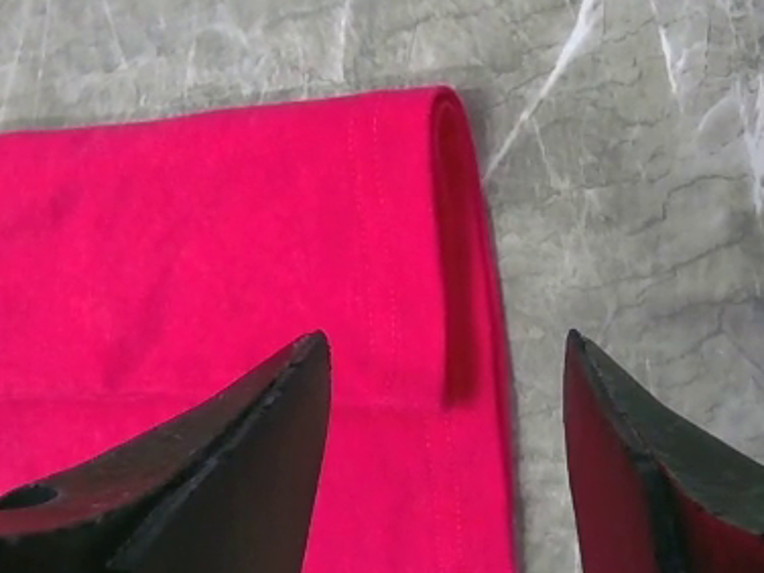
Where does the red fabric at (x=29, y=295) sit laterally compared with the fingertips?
Left by 13.2 centimetres.

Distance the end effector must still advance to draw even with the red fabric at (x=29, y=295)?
About 6.5 centimetres.

